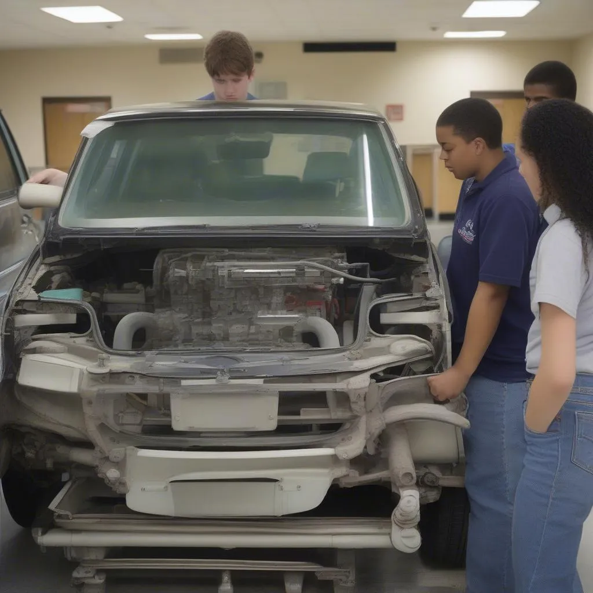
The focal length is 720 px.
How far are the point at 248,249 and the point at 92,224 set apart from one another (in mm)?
636

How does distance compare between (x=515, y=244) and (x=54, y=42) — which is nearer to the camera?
(x=515, y=244)

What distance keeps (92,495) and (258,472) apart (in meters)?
0.75

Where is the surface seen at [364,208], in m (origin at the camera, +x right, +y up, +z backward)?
(0.28, 0.37, -3.00)

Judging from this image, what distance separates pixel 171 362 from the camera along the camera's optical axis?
237 centimetres

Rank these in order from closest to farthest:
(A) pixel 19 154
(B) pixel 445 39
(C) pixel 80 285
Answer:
1. (C) pixel 80 285
2. (A) pixel 19 154
3. (B) pixel 445 39

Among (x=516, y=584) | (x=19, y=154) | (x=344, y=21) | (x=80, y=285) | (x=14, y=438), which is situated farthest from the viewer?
(x=344, y=21)

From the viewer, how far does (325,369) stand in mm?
2295

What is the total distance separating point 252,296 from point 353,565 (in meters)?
1.13

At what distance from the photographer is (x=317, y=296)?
302 centimetres

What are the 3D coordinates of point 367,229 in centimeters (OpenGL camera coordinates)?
(28, 26, -281)

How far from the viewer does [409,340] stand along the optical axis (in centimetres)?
248

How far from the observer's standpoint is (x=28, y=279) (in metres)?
2.72

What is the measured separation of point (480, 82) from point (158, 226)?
1141 centimetres

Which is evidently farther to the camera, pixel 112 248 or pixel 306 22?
pixel 306 22

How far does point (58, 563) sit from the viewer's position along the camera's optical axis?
9.62ft

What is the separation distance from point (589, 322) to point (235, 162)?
1880 millimetres

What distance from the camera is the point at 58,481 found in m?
2.91

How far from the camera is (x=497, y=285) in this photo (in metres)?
2.35

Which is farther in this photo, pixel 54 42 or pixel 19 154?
pixel 54 42

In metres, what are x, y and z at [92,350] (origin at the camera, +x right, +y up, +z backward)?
(-0.69, -0.18, -2.45)

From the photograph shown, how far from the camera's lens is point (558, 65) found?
3199 mm

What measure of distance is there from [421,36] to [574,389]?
11.6 metres
